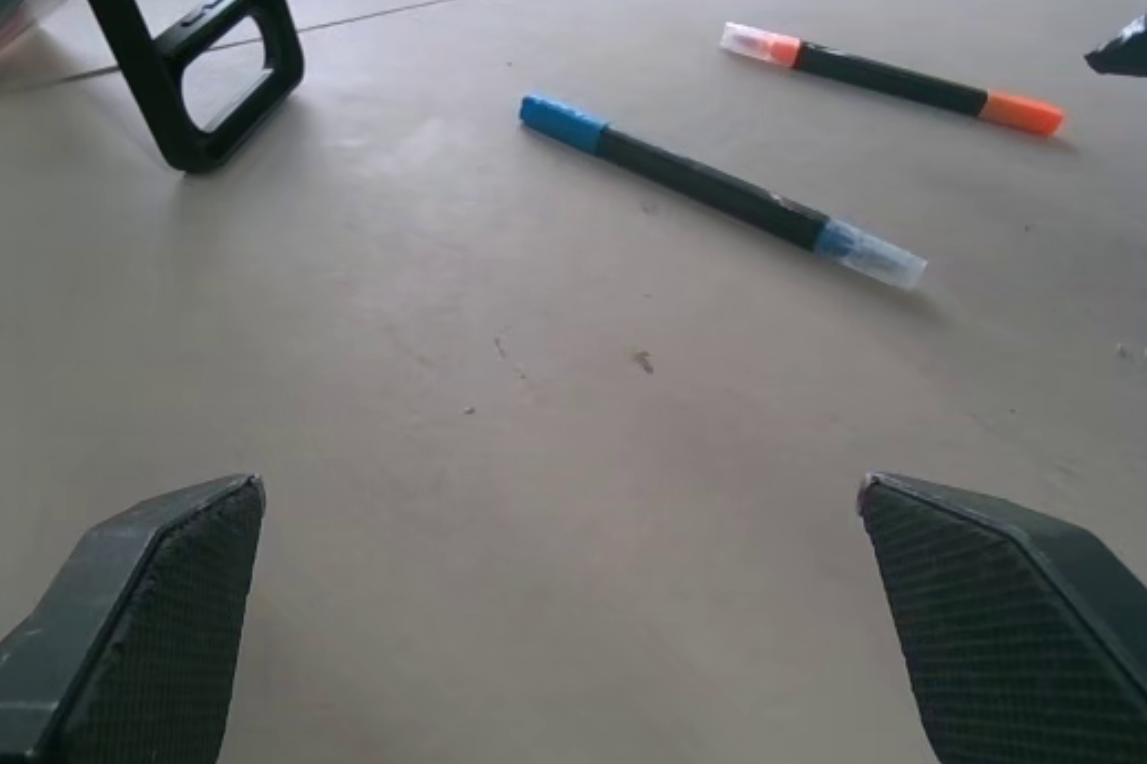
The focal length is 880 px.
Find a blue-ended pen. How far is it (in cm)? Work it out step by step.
Position in the image: (793, 222)
Opposite edges: (523, 106), (920, 276)
Apparent size = √((920 − 523)² + (276 − 106)²) = 432 px
Actual size ≈ 14.3 cm
Distance = focal length × actual size ÷ apparent size = 880 × 14.3 ÷ 432 = 29.1 cm
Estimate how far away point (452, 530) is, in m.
0.189
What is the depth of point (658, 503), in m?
0.199
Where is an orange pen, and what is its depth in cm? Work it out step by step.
Position in the image: (999, 107)
Opposite edges: (725, 35), (1059, 122)
Apparent size = √((1059 − 725)² + (122 − 35)²) = 345 px
Actual size ≈ 13.5 cm
Distance = focal length × actual size ÷ apparent size = 880 × 13.5 ÷ 345 = 34.4 cm
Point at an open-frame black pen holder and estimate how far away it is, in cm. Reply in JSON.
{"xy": [153, 63], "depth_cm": 24.4}
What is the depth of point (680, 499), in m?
0.201
